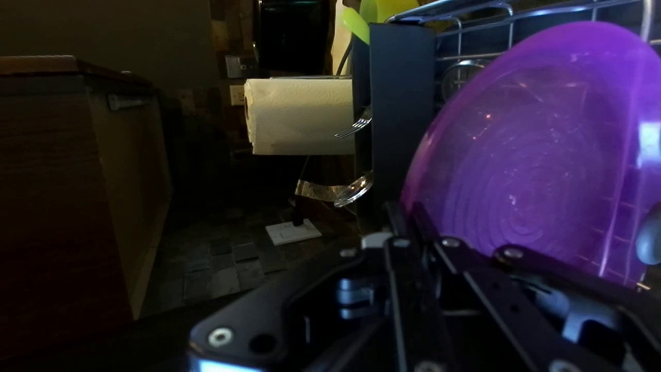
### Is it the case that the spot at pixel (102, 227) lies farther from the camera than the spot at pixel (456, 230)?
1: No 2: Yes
2

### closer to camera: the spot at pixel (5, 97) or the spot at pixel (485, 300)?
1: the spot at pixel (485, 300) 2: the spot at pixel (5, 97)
1

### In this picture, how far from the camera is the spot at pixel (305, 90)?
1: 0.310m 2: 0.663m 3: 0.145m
2

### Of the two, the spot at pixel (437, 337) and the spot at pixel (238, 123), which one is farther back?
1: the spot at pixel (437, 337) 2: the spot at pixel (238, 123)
2

